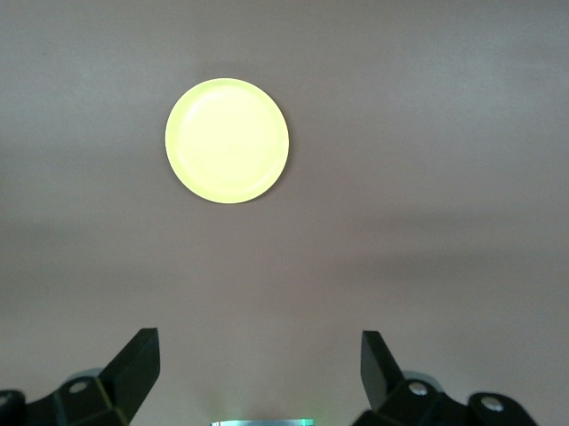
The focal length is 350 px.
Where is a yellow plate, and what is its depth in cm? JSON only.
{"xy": [226, 128], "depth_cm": 52.6}
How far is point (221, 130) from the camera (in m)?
0.526
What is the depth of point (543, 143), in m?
0.545
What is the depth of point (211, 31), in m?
0.500
